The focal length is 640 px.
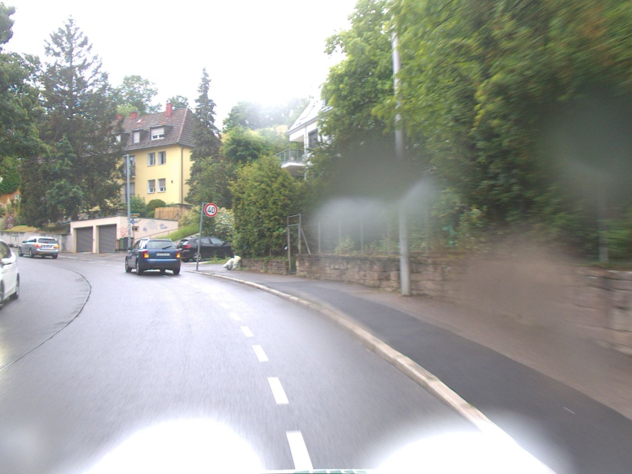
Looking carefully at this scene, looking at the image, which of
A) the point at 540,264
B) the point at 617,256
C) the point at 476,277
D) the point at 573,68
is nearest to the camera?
the point at 573,68

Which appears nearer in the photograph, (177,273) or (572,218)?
(572,218)

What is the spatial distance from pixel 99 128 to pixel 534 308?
63.8 m

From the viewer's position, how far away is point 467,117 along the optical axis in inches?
359

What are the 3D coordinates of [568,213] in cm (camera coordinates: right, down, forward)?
(327, -30, 829)

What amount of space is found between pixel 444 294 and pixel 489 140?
390 cm

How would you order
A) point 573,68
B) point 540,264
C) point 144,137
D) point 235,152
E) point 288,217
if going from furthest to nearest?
point 144,137 > point 235,152 > point 288,217 > point 540,264 > point 573,68

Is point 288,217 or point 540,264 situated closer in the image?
point 540,264

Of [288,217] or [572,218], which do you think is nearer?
[572,218]

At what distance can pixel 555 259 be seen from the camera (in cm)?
914

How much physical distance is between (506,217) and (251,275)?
45.9ft

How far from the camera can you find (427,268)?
44.4 feet

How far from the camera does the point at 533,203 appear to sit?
391 inches

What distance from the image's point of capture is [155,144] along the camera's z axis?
68534 mm

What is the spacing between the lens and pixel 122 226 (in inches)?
2077

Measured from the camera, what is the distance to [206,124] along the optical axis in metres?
62.6

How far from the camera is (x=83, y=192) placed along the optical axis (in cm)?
5777

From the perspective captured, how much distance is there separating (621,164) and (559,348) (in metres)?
2.21

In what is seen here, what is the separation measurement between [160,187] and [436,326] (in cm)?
6170

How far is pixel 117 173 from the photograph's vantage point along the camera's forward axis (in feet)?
219

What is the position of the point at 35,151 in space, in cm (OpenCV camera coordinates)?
(-1080, -314, 2446)

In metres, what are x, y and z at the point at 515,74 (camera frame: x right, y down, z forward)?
(2.55, -1.99, 8.19)

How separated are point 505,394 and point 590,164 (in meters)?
3.36
